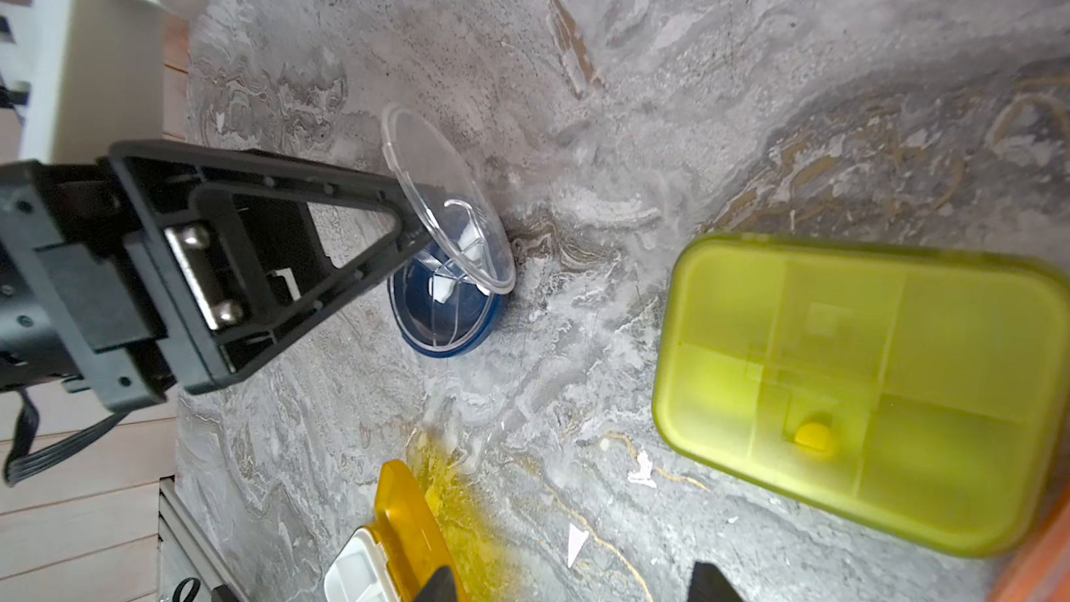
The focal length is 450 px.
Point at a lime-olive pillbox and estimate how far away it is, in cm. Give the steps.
Location: (864, 386)
Edges: (823, 510), (898, 247)
Apparent size = √((898 − 823)² + (510 − 247)²) = 273 px
True size ≈ 6.9 cm
Distance from the camera = focal length × true size / apparent size = 450 × 6.9 / 273 = 11.4 cm
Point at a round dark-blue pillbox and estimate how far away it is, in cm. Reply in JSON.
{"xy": [445, 310], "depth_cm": 22.1}
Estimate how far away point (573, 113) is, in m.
0.194
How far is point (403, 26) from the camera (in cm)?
25.9
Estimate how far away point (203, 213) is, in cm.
11.8
